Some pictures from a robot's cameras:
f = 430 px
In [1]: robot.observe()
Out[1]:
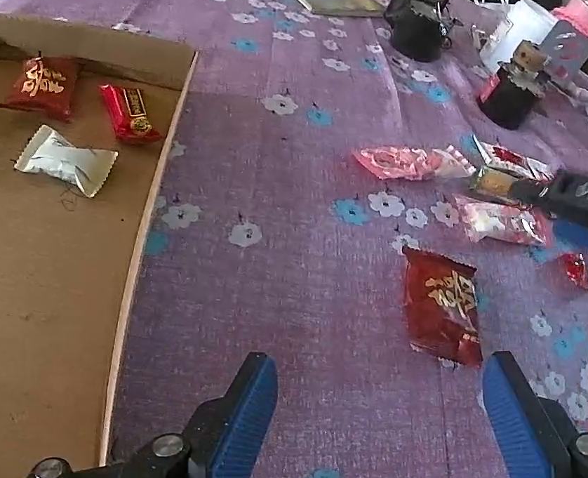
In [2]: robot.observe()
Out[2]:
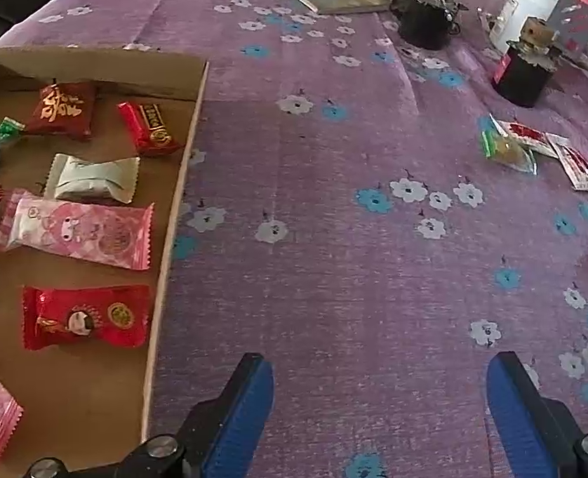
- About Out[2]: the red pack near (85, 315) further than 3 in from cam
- Yes.
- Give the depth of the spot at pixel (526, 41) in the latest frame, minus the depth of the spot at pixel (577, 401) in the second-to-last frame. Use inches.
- 5.7 in.
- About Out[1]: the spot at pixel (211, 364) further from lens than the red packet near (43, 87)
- No.
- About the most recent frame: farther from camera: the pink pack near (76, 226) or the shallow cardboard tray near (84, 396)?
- The pink pack.
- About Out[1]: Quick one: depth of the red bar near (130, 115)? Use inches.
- 10.0 in.
